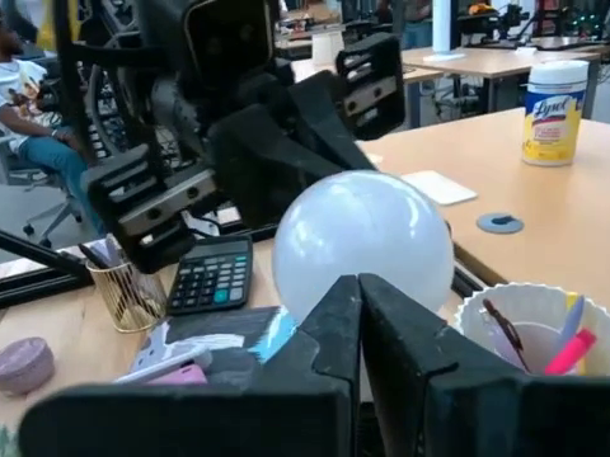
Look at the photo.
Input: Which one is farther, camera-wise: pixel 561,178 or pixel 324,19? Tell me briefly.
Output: Pixel 324,19 is further.
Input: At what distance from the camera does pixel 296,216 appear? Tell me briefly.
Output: It's about 0.142 meters away.
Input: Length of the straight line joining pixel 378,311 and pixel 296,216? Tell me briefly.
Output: That's roughly 0.065 meters.
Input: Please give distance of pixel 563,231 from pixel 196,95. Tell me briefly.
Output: Estimated: 0.633 meters.
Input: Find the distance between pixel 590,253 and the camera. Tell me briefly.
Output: Around 0.572 meters.
